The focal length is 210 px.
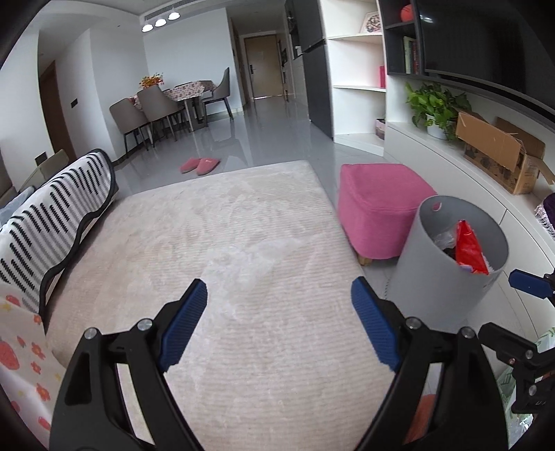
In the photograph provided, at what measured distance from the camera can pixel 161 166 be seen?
170.6 cm

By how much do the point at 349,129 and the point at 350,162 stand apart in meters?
0.442

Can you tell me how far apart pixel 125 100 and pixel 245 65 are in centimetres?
482.1

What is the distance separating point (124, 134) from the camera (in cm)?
227.2

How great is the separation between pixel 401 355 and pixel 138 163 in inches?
108.50

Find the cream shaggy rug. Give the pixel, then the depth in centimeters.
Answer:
(222, 222), 85.4 centimeters

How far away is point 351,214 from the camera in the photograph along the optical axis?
0.547 metres

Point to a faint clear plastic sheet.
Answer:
[253,267]

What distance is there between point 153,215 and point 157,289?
0.531 meters

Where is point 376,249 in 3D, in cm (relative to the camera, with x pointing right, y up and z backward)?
(25.9, -6.5, -51.9)

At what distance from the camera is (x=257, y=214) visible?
0.867 meters

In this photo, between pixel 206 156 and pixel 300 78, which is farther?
pixel 300 78

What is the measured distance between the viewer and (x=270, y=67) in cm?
543.2

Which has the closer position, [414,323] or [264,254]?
[414,323]

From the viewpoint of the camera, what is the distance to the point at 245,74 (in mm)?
5390

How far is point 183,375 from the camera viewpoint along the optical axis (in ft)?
1.263

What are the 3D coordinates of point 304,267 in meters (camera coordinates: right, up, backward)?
(0.077, -0.127, -0.625)

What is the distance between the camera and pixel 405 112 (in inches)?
38.87

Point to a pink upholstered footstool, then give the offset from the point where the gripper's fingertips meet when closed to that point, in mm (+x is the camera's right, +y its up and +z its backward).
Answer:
(378, 205), offset (229, 80, -320)

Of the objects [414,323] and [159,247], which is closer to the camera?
[414,323]
